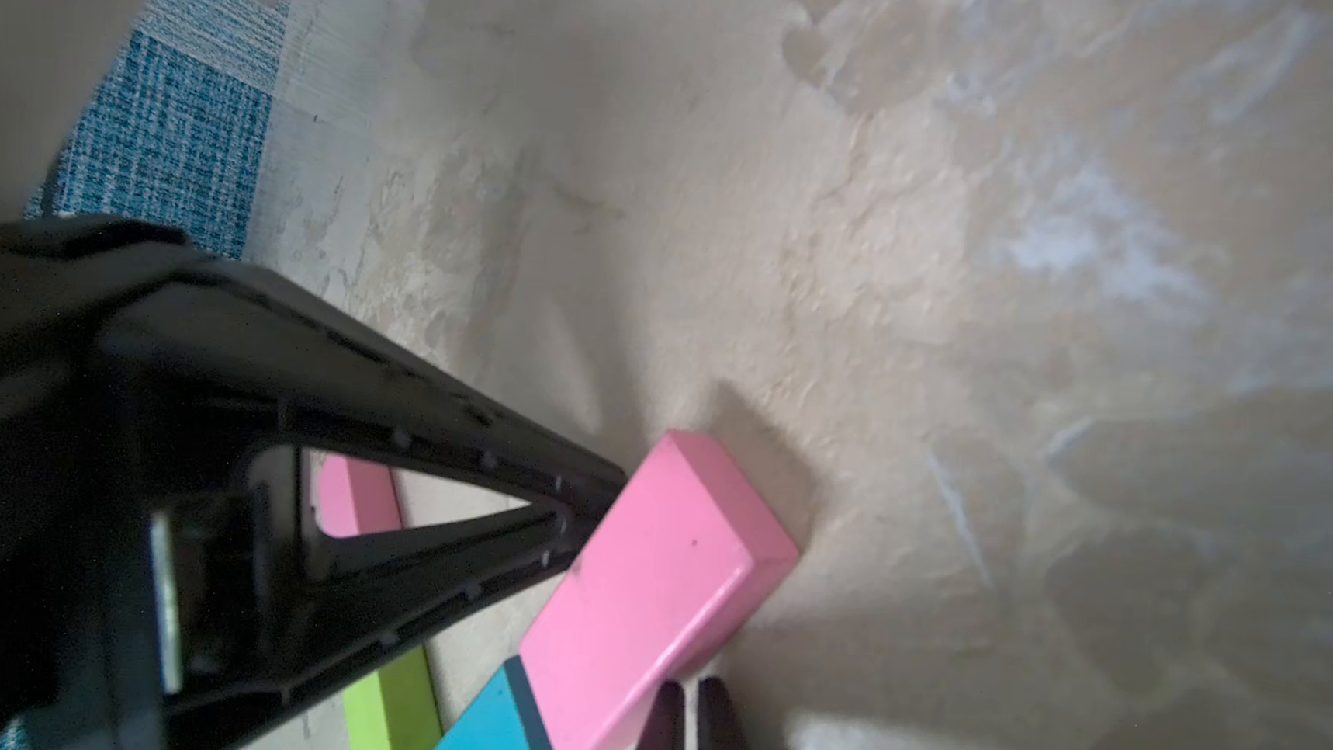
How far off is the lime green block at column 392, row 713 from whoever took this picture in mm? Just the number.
152
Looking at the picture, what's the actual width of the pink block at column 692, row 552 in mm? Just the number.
32
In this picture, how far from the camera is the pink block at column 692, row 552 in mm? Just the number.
90
